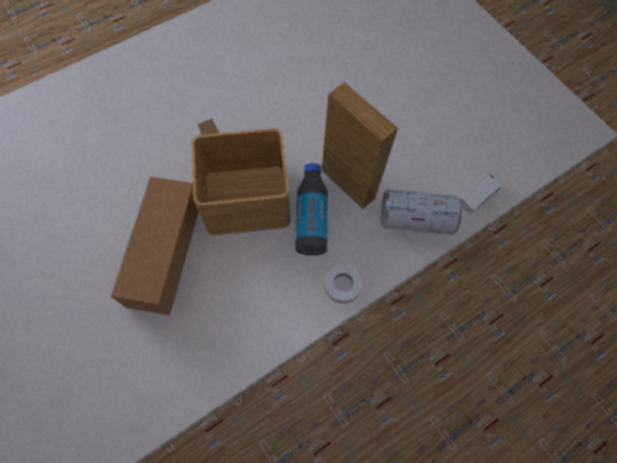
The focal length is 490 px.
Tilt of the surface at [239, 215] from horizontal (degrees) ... 90°
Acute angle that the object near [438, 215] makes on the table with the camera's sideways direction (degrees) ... 6°
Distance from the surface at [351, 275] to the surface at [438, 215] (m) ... 0.168 meters
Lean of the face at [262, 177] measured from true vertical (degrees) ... 90°
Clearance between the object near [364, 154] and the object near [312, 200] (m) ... 0.007 meters
